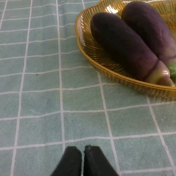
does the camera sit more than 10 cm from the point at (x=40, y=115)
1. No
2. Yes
2
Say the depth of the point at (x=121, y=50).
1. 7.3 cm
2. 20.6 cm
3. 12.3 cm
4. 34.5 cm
4
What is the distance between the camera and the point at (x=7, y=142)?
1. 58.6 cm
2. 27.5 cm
2
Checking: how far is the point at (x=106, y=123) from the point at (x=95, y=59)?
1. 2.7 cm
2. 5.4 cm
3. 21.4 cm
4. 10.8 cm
4
